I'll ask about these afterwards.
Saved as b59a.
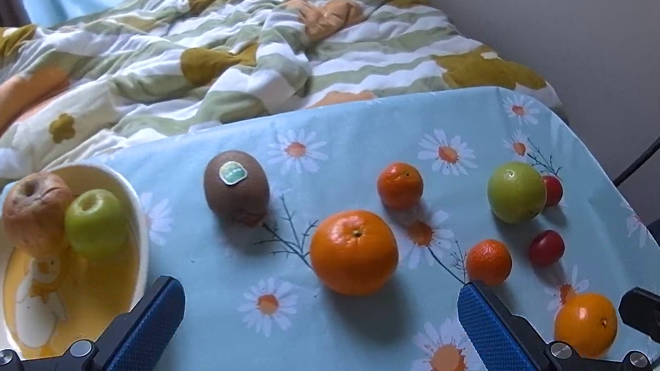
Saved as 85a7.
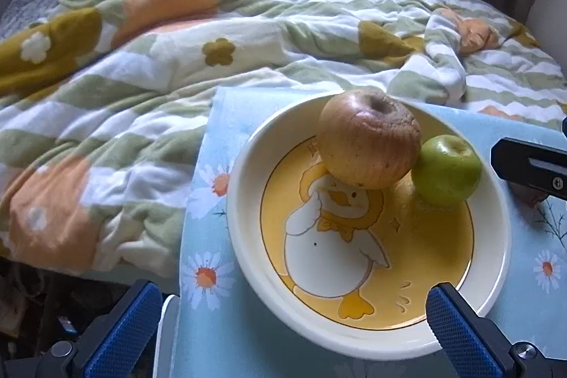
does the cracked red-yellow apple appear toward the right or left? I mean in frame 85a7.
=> right
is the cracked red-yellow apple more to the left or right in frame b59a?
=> left
